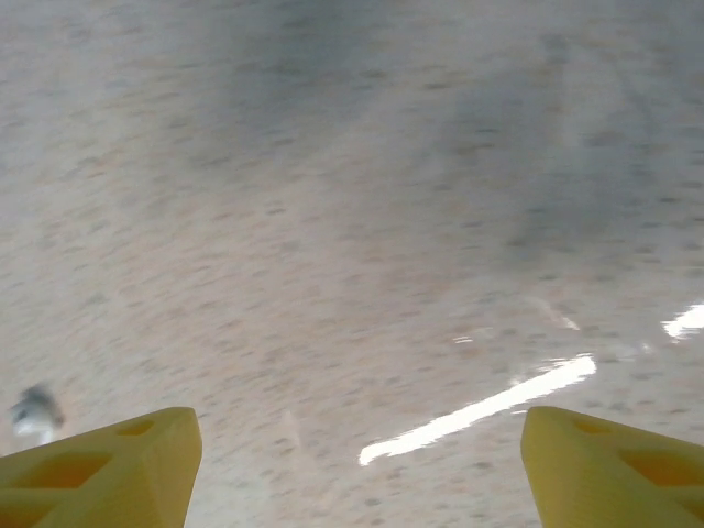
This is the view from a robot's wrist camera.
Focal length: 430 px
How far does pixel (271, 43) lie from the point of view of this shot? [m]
0.127m
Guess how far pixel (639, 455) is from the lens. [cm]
7.0cm
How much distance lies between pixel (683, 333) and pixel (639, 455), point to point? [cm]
6.6cm
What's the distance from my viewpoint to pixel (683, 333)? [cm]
11.7cm
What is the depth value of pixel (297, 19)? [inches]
4.8in
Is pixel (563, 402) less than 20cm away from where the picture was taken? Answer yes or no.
yes
